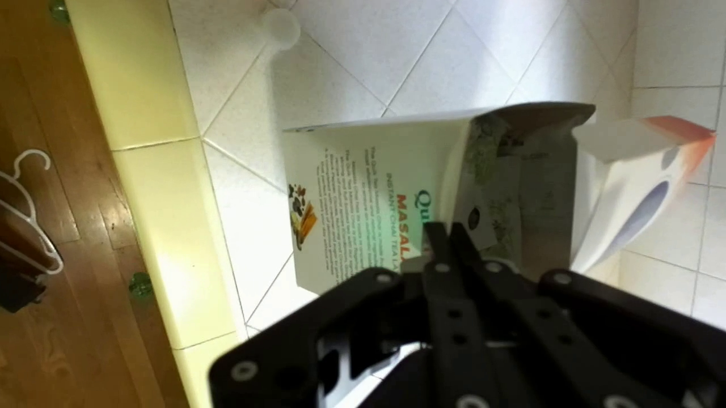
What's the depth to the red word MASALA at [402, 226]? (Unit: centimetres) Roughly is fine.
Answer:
18 centimetres
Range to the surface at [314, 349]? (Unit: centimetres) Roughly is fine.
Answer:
9 centimetres
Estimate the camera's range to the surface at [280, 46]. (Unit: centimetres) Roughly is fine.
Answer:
31 centimetres
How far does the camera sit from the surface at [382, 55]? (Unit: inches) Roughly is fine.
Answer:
14 inches
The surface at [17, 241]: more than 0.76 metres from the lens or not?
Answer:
yes
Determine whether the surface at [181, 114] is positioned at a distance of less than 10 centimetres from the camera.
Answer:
no
